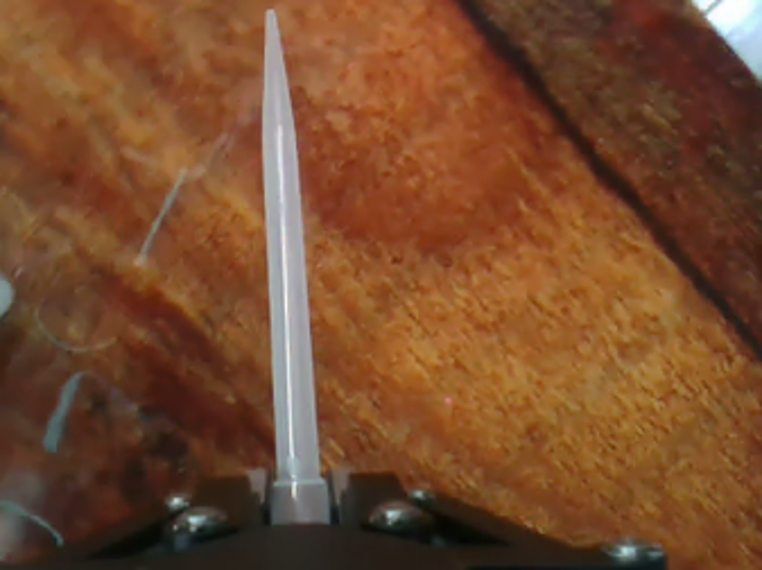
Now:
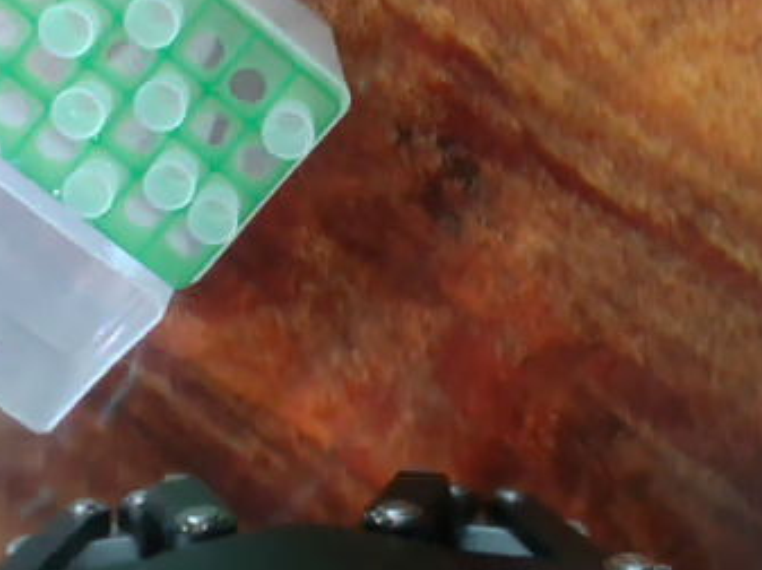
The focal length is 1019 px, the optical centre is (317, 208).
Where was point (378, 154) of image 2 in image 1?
[66, 425]
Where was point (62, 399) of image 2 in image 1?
out of view
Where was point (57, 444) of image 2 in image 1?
out of view
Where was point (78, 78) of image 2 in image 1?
out of view
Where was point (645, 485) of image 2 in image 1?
out of view
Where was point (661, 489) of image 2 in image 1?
out of view
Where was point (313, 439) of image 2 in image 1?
out of view
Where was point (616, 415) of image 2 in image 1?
out of view
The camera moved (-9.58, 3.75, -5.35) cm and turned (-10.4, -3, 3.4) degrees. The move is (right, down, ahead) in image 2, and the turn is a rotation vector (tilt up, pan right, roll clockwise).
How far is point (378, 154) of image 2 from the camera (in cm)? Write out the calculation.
In image 1: (66, 425)
Lens distortion: small
Without the rotation = (66, 425) rotated by (10.4, 3, -3.4) degrees = (134, 248)
Shift in x = 134 − 378 = -244 px
Pixels from centre = 134 − 317 = -183 px
Depth = (focal length × move right − pixels from centre × move ahead) / shift = (1019 × (-9.58) − (-183) × (-5.35)) / (-244) = (-9762.02 − 979.05) / (-244) = -10741.07 / (-244) = 44.0 cm
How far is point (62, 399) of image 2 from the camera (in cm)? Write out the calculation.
In image 1: out of view, so can't triangulate
Estimated depth ≈ 38.3 cm
